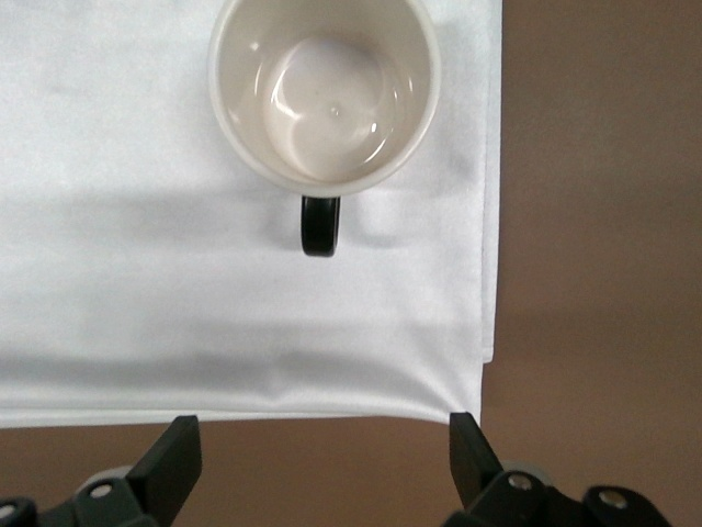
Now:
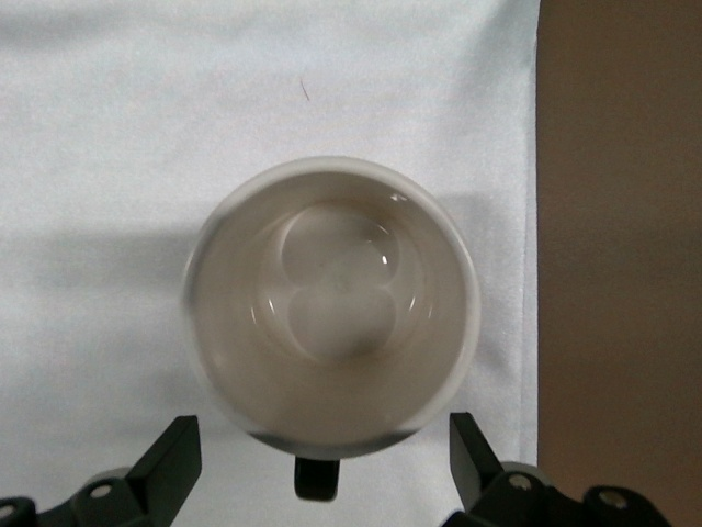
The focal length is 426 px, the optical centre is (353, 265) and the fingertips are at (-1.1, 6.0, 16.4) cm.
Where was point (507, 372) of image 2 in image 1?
[472, 178]
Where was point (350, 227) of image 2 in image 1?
[341, 59]
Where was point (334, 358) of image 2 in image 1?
[329, 173]
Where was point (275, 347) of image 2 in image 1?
[281, 161]
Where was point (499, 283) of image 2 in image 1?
[467, 100]
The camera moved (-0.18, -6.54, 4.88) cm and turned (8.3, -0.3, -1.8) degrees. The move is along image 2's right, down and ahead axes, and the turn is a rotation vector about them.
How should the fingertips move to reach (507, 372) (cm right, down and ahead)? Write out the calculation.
Match in image 1: (472, 178)
Lens distortion: small
Without the rotation = (472, 178) rotated by (-8.3, 0.3, 1.8) degrees = (474, 245)
Shift in y = 245 - 372 = -127 px
Pixels from centre = 245 - 265 = -20 px
Depth = (focal length * move down - pixels from centre * move ahead) / shift = (426 * (-6.54) - (-20) * 4.88) / (-127) = (-2786.04 - (-97.6)) / (-127) = -2688.44 / (-127) = 21.2 cm
Right of the camera = (x - centre x) * depth / focal length = (507 - 353) * 21.2 / 426 = 7.7 cm
Down from the camera = (y - centre y) * depth / focal length = (372 - 265) * 21.2 / 426 = 5.3 cm
From the fingertips = (right, down, depth) - fingertips = (7.7, 5.3, 21.2) - (-1.1, 6.0, 16.4) = (8.8, -0.7, 4.8) cm
Would closing now pinch that exact spot? no
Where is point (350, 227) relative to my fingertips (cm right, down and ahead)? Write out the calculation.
Match in image 1: (341, 59)
Lens distortion: small
Without the rotation = (341, 59) rotated by (-8.3, 0.3, 1.8) degrees = (349, 130)
Shift in y = 130 - 227 = -97 px
Pixels from centre = 130 - 265 = -135 px
Depth = (focal length * move down - pixels from centre * move ahead) / shift = (426 * (-6.54) - (-135) * 4.88) / (-97) = (-2786.04 - (-658.8)) / (-97) = -2127.24 / (-97) = 21.9 cm
Right of the camera = (x - centre x) * depth / focal length = (350 - 353) * 21.9 / 426 = -0.2 cm
Down from the camera = (y - centre y) * depth / focal length = (227 - 265) * 21.9 / 426 = -2.0 cm
From the fingertips = (right, down, depth) - fingertips = (-0.2, -2.0, 21.9) - (-1.1, 6.0, 16.4) = (0.9, -8.0, 5.5) cm
Would closing now pinch that exact spot? no
